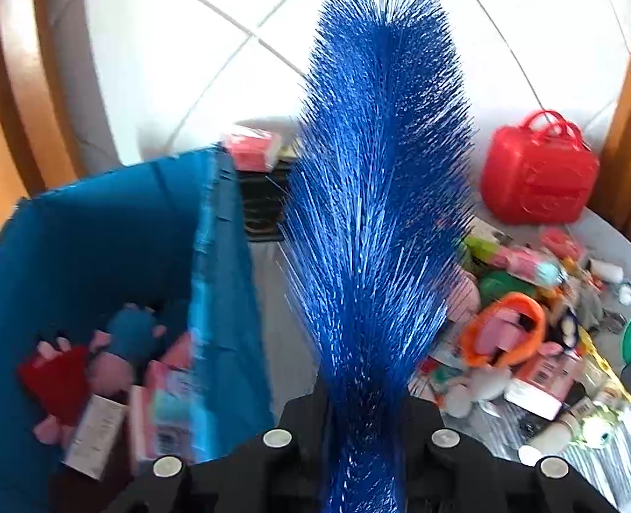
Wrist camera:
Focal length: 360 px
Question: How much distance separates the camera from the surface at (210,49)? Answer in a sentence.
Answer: From the viewpoint of this photo, the surface at (210,49) is 0.647m away.

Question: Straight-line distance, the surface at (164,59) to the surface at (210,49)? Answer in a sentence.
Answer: Measured point to point, the surface at (164,59) and the surface at (210,49) are 0.103m apart.

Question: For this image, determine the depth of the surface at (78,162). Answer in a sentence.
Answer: The picture puts the surface at (78,162) at a depth of 0.667m.

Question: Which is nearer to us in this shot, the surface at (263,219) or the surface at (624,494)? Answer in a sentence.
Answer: Between the surface at (263,219) and the surface at (624,494), the one closer to the camera is the surface at (624,494).

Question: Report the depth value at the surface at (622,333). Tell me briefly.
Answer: The surface at (622,333) is at a depth of 0.560m.

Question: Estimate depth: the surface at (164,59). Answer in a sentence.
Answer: From the viewpoint of this photo, the surface at (164,59) is 0.636m away.

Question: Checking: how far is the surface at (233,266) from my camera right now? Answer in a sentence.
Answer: The distance between the camera and the surface at (233,266) comes out to 0.380m.

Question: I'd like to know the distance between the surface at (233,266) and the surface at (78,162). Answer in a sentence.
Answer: The vector from the surface at (233,266) to the surface at (78,162) has a length of 0.586m.

